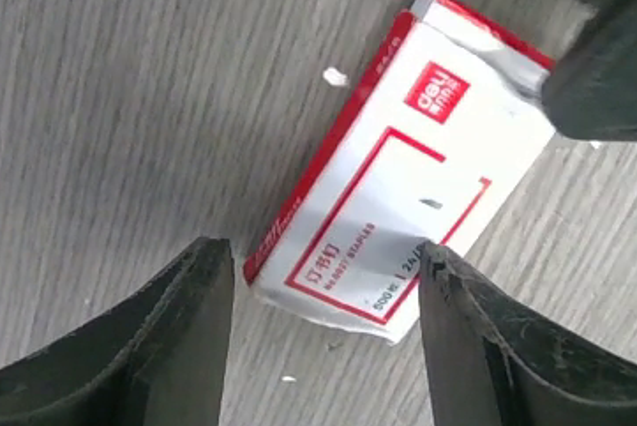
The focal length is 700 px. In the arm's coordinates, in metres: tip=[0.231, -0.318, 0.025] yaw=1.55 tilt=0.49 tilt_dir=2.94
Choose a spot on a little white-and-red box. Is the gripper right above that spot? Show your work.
Little white-and-red box: pixel (440, 128)
Where the gripper would land: (323, 256)
Gap right in the picture ≈ 0.023 m
Gap up in the picture ≈ 0.029 m
Picture right, in the arm's axes = (cos(yaw), sin(yaw)) = (cos(1.55), sin(1.55)) = (0.021, 1.000)
Picture up, in the arm's axes = (-sin(yaw), cos(yaw)) = (-1.000, 0.021)
Move = gap right * picture right + gap up * picture up = 0.023 * (0.021, 1.000) + 0.029 * (-1.000, 0.021) = (-0.029, 0.024) m
New position = tip + move = (0.231, -0.318) + (-0.029, 0.024) = (0.202, -0.294) m
Distance to move = sqrt((-0.029)^2 + 0.024^2) = 0.038 m
Lined up (within 0.02 m)? 0.038 >= 0.02, so no
